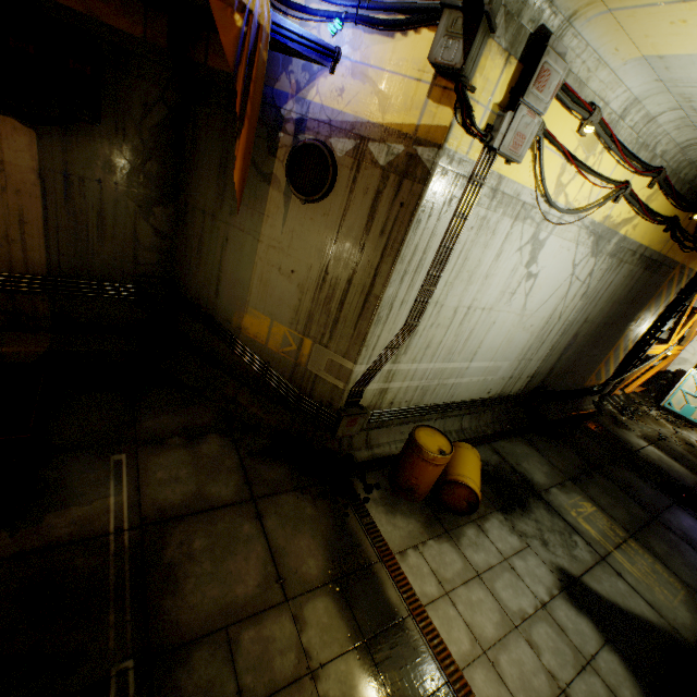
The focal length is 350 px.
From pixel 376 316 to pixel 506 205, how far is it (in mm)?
2647

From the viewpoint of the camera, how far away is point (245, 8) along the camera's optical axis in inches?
148

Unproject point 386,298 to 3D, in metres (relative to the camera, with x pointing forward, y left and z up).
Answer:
(5.27, -0.57, 0.75)

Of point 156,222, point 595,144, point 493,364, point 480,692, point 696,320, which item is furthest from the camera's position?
point 696,320

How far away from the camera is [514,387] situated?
927 cm

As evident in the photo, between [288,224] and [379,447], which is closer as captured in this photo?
[288,224]

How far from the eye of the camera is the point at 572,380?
11062 mm

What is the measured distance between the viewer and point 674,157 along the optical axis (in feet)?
22.1

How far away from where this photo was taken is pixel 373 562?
5.16 m

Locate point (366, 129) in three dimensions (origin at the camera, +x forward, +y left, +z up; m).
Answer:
(4.59, -0.24, 2.89)

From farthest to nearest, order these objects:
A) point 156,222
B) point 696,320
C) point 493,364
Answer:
1. point 696,320
2. point 493,364
3. point 156,222

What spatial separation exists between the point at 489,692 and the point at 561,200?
716 cm

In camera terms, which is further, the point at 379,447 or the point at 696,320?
the point at 696,320

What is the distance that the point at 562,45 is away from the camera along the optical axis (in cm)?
410

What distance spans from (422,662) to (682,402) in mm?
17223

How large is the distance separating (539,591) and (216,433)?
6004mm

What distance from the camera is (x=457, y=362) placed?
724 cm

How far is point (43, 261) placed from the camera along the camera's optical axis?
19.2 ft

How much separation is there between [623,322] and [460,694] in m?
10.5

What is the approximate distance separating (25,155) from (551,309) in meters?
9.90

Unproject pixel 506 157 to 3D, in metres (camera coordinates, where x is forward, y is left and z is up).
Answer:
(4.64, -2.11, 2.55)

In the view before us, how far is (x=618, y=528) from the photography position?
24.9ft

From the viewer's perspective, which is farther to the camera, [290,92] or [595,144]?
[595,144]
